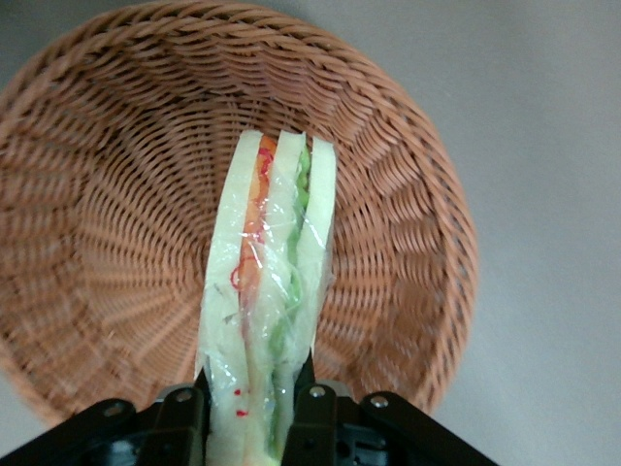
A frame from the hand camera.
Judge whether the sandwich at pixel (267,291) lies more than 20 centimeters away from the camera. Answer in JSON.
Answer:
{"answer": false}
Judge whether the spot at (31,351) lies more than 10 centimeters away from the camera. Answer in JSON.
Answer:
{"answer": true}
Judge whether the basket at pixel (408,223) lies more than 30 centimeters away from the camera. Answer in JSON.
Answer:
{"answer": false}
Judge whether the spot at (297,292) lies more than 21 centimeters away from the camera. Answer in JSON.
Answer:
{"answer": false}
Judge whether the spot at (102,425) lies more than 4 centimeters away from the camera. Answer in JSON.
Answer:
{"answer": true}
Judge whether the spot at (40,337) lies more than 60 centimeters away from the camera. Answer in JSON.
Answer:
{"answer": false}
